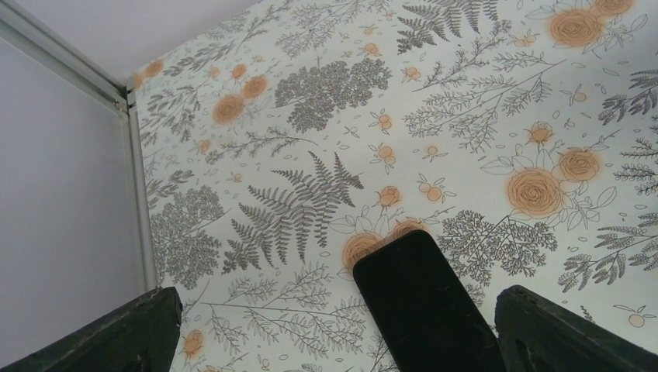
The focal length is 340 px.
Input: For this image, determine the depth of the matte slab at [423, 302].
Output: 25.3cm
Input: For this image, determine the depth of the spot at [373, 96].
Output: 34.5cm
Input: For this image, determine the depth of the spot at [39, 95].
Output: 37.8cm
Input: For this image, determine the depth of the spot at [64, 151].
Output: 37.6cm
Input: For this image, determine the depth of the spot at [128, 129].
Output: 46.2cm
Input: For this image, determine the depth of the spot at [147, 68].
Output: 46.8cm
